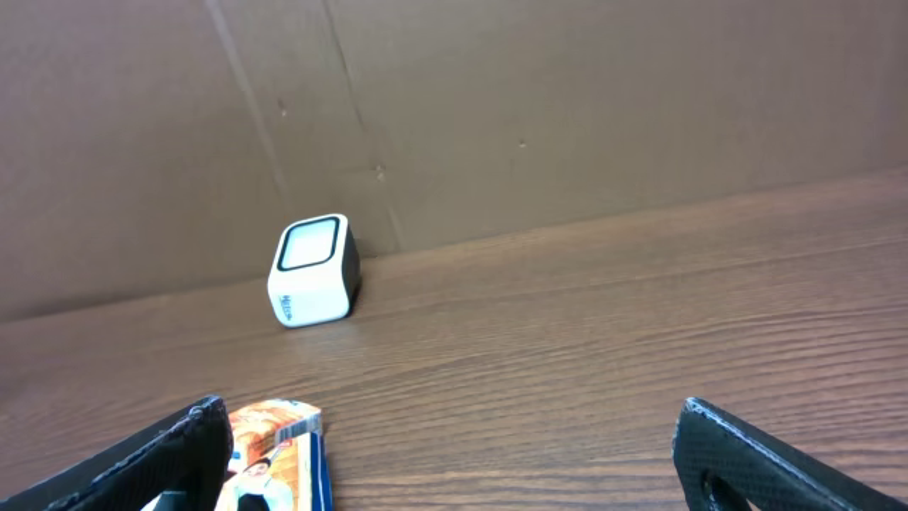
Left or right of the claw is the orange packet near (277, 454)?
left

Left or right of the claw is the scanner near (314, 270)?
left

How far is the scanner near (314, 270) from where the picture was taken?
51.8 centimeters

Robot self-check: advance 30 centimeters in gripper direction; still short of the orange packet near (277, 454)? Return a boolean.
false

